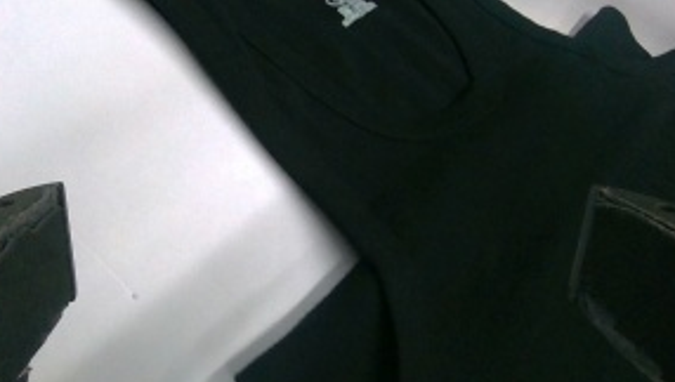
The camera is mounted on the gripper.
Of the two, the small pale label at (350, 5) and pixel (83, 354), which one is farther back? small pale label at (350, 5)
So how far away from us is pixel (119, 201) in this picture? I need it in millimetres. 182
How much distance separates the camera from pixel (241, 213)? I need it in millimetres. 201
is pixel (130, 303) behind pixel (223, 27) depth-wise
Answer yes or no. no
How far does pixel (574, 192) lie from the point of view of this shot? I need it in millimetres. 281
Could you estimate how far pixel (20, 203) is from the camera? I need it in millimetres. 72
